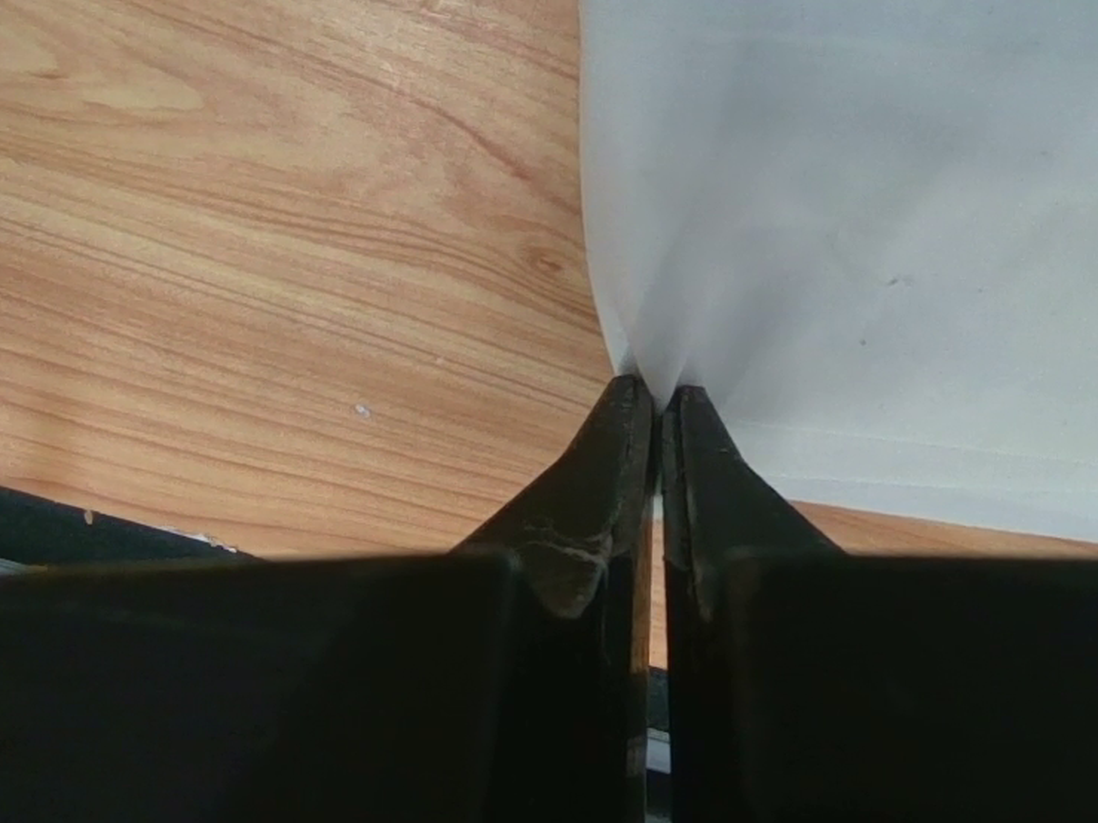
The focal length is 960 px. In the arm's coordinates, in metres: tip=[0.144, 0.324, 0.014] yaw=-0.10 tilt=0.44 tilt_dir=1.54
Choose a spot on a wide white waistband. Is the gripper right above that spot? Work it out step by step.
Wide white waistband: at (1071, 302)
Spot straight below the gripper: (665, 396)
Gap right in the image ≈ 0.061 m
Gap up in the image ≈ 0.017 m
Image right, in the arm's axes = (cos(yaw), sin(yaw)) = (cos(-0.10), sin(-0.10)) = (0.995, -0.100)
Image up, in the arm's axes = (-sin(yaw), cos(yaw)) = (0.100, 0.995)
Move = gap right × image right + gap up × image up = 0.061 × (0.995, -0.100) + 0.017 × (0.100, 0.995) = (0.062, 0.011) m
Target = tip + move = (0.144, 0.324) + (0.062, 0.011) = (0.206, 0.335) m
Length of the move = √(0.062² + 0.011²) = 0.063 m
Lined up (within 0.02 m)? 0.063 ≥ 0.02, so no
